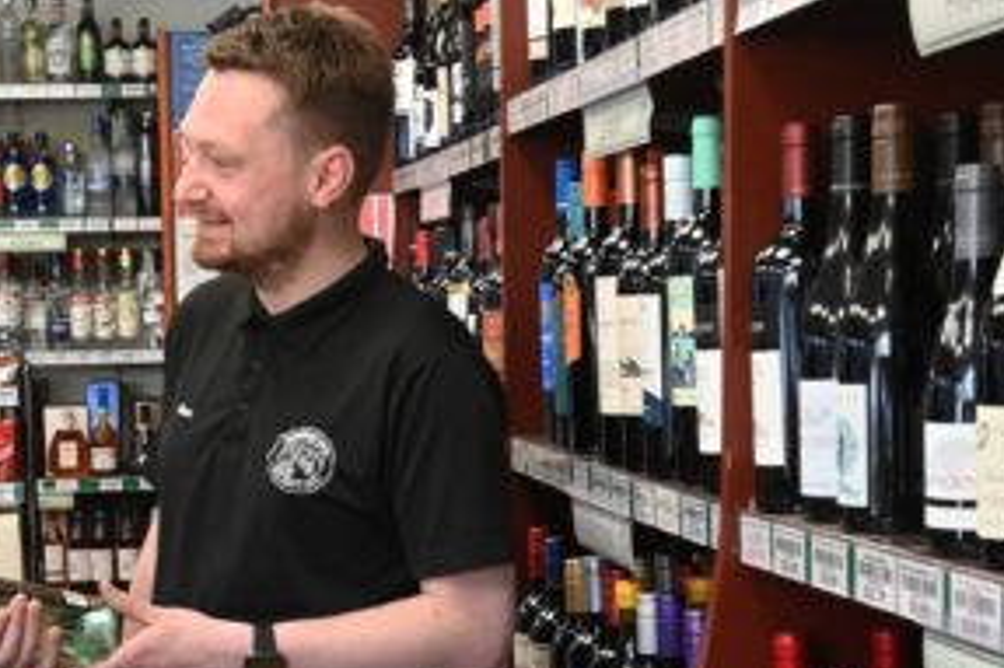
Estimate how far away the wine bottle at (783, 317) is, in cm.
182.5
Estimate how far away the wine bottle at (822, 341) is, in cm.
175.5
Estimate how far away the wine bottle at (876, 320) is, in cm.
168.9
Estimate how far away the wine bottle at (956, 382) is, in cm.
158.2
